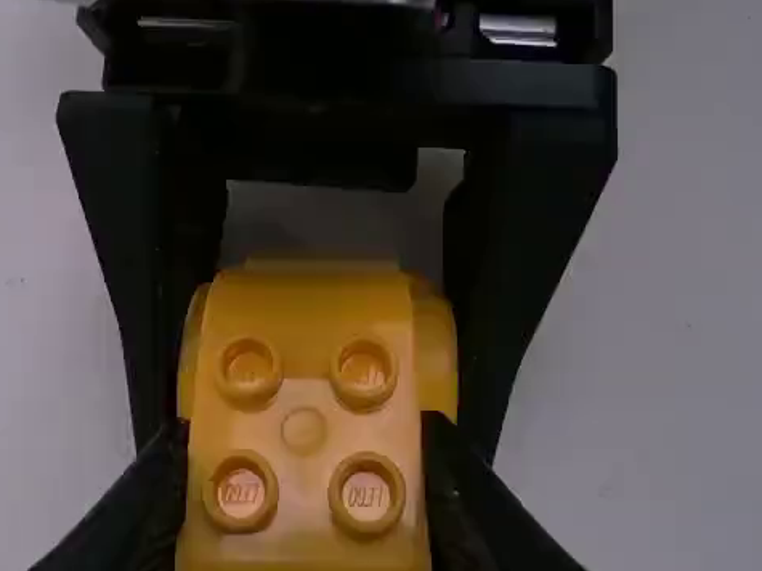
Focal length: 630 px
[request] you're the gripper. is the yellow block at (313, 363) less than 1 in from your fingertips? Answer yes or no.
[reply] yes
